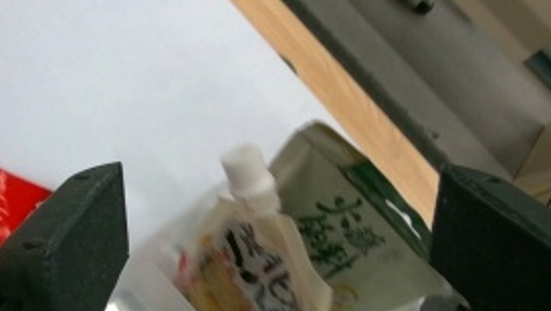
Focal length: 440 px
Give me the range from the camera to the spouted pouch located at (259, 261). In m, please. Answer in a sentence.
I'd say 0.200 m.

dist the green-and-white packet located at (344, 223) to the spouted pouch located at (259, 261)? In m, please. Tell me briefly.
~0.080 m

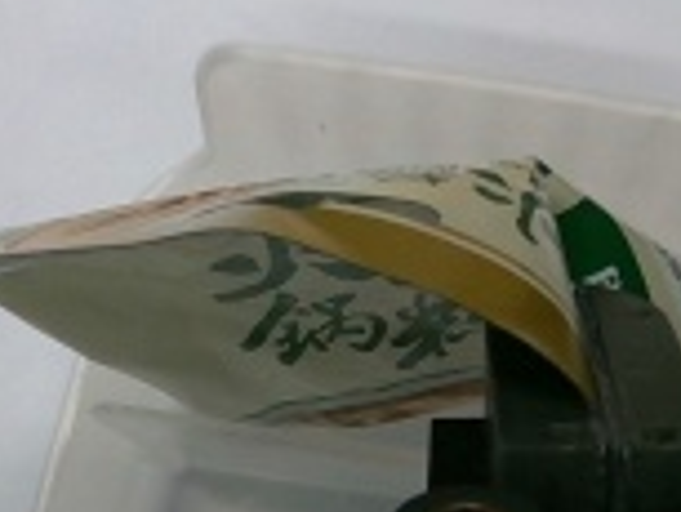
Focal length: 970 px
Give me the range from the camera to the surface at (674, 46). In m, please. Answer in a sentence.
I'd say 0.285 m.

dist the surface at (589, 394) to the surface at (438, 86)? In m, please. Tell me briefly.
~0.111 m

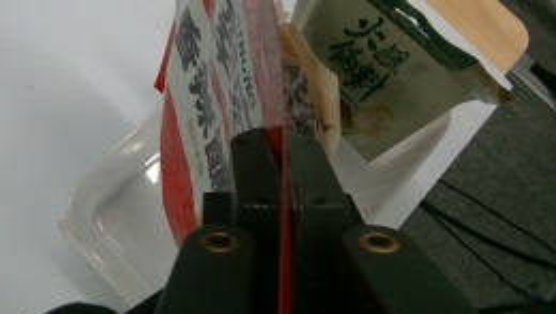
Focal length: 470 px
Give me the range from the camera to the red sachet located at (217, 63). In m, please. Answer in a sentence.
I'd say 0.140 m.

dist the red sachet located at (217, 63) to the pale green sachet located at (375, 63)? In m, please. Tell me briefly.
~0.190 m

